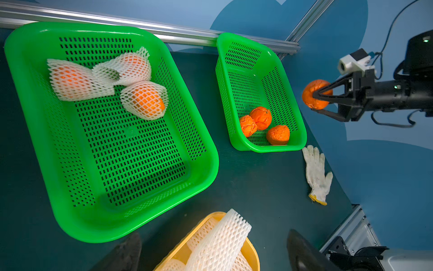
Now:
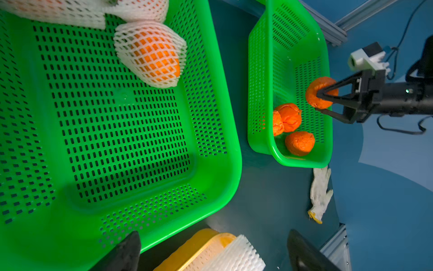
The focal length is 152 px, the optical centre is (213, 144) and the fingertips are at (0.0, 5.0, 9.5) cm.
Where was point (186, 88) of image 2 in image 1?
[172, 116]
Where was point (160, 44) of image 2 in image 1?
[148, 92]
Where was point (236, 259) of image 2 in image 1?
[227, 226]
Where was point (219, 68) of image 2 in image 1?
[188, 96]
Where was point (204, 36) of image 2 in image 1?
[175, 80]
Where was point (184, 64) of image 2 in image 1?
[168, 101]
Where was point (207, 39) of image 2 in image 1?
[177, 81]
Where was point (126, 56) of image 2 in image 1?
[128, 105]
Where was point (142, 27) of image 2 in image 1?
[136, 86]
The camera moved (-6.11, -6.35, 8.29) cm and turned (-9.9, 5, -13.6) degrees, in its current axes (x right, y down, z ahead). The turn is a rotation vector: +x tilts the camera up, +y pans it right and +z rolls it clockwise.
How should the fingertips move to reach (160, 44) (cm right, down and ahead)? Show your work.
Match in image 1: (148, 92)
Lens distortion: small, but non-square pixels can throw off triangulation
Estimated depth ≈ 20.4 cm
Right of the camera ≈ -7.1 cm
Down from the camera ≈ -12.7 cm
Offset = (right, down, depth) - fingertips = (-7.1, -12.7, 20.4) - (0.0, 5.0, 9.5) = (-7.1, -17.7, 10.9) cm
Would the fingertips close on that exact spot? no
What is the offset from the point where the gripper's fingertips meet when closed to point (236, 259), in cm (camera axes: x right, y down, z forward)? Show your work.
Match in image 1: (227, 226)
Lens distortion: small
Corrected for the turn = (227, 226) rotated by (9.9, -5, 13.6) degrees = (198, 194)
Disparity in y = 194 - 259 = -65 px
Pixels from centre = 194 - 144 = 50 px
Depth = (focal length · move down - pixels from centre · move ahead) / disparity = (152 · (-6.35) - 50 · 8.29) / (-65) = (-965.2 - 414.5) / (-65) = -1379.7 / (-65) = 21.2 cm
Right of the camera ≈ 3.1 cm
Down from the camera ≈ 14.9 cm
Offset = (right, down, depth) - fingertips = (3.1, 14.9, 21.2) - (0.0, 5.0, 9.5) = (3.1, 9.9, 11.7) cm
Would the fingertips close on that exact spot? no
